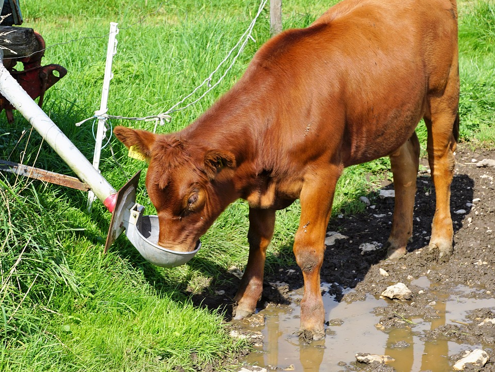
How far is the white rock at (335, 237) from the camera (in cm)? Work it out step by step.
Edge pixels: (326, 245), (347, 236)
Real size ≈ 20.0 cm
Size in pixels = √((347 − 326)² + (245 − 236)²) = 23 px
Focal length ≈ 670 px
Depth = focal length × real size ÷ size in pixels = 670 × 20.0 ÷ 23 = 582.6 cm
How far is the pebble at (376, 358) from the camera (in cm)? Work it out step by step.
Edge pixels: (354, 356), (394, 360)
Real size ≈ 24.7 cm
Size in pixels = √((394 − 354)² + (360 − 356)²) = 40 px
Depth = focal length × real size ÷ size in pixels = 670 × 24.7 ÷ 40 = 413.7 cm
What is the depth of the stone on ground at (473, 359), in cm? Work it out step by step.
Edge pixels: (453, 365), (489, 359)
Real size ≈ 22.4 cm
Size in pixels = √((489 − 453)² + (365 − 359)²) = 36 px
Depth = focal length × real size ÷ size in pixels = 670 × 22.4 ÷ 36 = 416.9 cm
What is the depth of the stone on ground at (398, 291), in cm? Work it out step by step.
Edge pixels: (381, 293), (411, 296)
Real size ≈ 22.6 cm
Size in pixels = √((411 − 381)² + (296 − 293)²) = 30 px
Depth = focal length × real size ÷ size in pixels = 670 × 22.6 ÷ 30 = 504.7 cm
